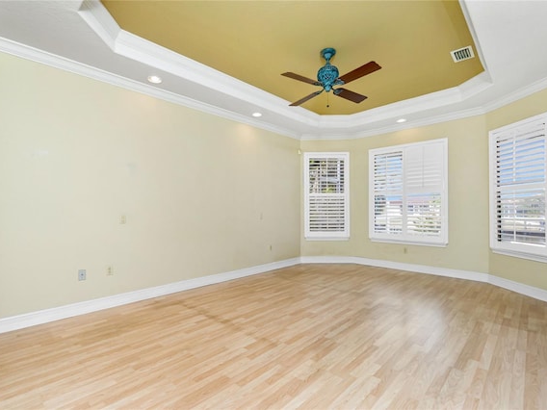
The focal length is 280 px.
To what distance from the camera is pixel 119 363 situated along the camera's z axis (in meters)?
2.24

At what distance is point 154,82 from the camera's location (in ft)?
12.2

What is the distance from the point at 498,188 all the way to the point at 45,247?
619cm

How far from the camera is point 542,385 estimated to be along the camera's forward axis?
2058 mm

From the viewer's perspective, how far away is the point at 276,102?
4.90 metres

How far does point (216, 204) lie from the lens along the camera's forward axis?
4.73 meters

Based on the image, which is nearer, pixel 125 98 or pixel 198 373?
pixel 198 373

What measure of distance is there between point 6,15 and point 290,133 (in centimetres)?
462

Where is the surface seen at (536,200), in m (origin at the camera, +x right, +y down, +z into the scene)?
(3.54, -0.06, 3.96)

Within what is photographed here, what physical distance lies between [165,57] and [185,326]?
3.11m

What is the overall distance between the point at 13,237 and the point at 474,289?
5989 millimetres

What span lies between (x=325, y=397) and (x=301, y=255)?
454 centimetres

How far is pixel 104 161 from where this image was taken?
3458mm

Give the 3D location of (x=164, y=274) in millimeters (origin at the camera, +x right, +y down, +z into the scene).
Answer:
(-1570, 1000, 4021)

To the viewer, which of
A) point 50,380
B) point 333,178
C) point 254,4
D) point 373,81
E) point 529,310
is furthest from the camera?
point 333,178

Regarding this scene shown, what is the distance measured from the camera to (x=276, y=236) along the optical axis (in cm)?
584

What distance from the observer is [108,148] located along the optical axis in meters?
3.49

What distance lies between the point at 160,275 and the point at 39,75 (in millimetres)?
2757

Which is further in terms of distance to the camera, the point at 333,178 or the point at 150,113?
the point at 333,178

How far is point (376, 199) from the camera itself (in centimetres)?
613

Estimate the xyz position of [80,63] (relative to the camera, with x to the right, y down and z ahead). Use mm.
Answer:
(-2225, -1634, 3197)

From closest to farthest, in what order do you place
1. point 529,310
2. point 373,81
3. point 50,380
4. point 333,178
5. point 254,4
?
point 50,380 < point 254,4 < point 529,310 < point 373,81 < point 333,178

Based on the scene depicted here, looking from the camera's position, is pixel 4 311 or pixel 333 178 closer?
pixel 4 311
